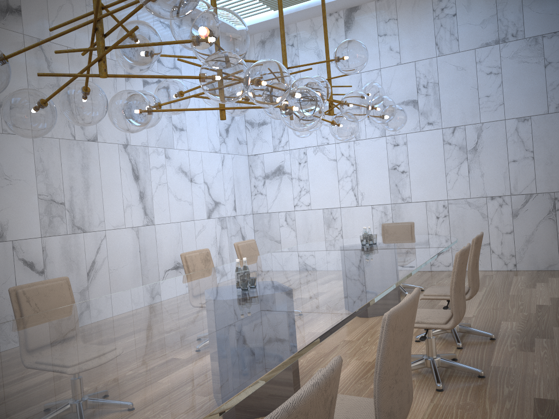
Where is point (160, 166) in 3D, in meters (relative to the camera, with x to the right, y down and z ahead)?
(-1.94, -0.71, 7.93)

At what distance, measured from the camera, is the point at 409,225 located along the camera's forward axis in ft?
23.6

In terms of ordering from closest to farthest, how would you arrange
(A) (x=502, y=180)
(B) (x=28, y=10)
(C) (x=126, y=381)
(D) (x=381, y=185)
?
(C) (x=126, y=381) → (B) (x=28, y=10) → (A) (x=502, y=180) → (D) (x=381, y=185)

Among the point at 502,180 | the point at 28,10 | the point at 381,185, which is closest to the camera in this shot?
the point at 28,10

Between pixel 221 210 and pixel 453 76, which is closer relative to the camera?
pixel 453 76

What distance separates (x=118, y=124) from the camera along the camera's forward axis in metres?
3.10

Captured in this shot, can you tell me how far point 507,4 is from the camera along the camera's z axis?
7.87 metres

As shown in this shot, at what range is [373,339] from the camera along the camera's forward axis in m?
4.82

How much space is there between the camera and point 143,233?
749cm

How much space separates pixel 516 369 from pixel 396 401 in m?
2.29

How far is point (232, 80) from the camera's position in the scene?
2.59 meters

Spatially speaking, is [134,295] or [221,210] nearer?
[134,295]

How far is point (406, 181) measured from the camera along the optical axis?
8.78m

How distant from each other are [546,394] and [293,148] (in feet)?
23.6

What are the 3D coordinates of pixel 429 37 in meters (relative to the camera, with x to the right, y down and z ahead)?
(2.63, -3.01, 8.47)

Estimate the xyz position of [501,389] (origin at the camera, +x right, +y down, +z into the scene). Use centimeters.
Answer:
(155, 126, 339)

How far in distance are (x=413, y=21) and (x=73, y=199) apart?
6.41 meters

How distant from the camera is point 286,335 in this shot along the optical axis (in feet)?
7.13

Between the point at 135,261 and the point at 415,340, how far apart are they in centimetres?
438

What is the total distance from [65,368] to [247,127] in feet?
28.6

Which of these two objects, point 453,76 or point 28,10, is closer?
point 28,10

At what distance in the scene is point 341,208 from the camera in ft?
30.8

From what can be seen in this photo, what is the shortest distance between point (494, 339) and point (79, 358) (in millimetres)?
3780
